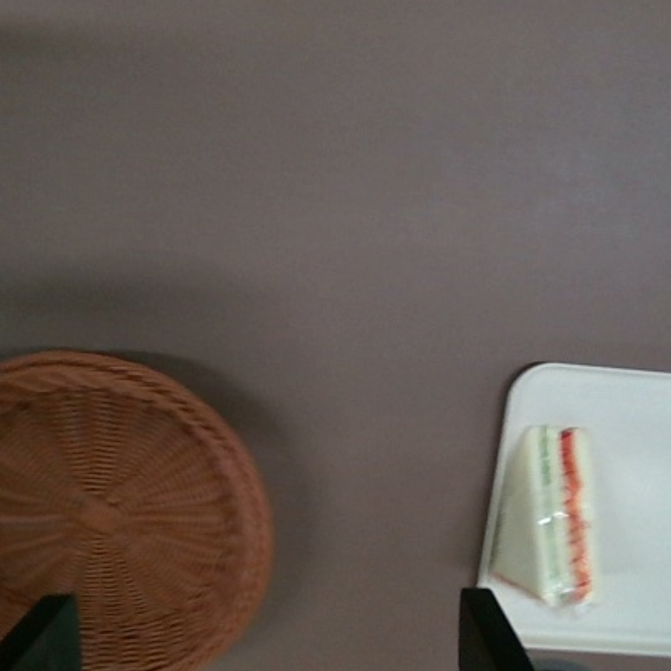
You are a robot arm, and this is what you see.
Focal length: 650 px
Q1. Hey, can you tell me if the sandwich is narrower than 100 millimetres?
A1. yes

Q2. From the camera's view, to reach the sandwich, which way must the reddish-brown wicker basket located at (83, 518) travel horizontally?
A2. right

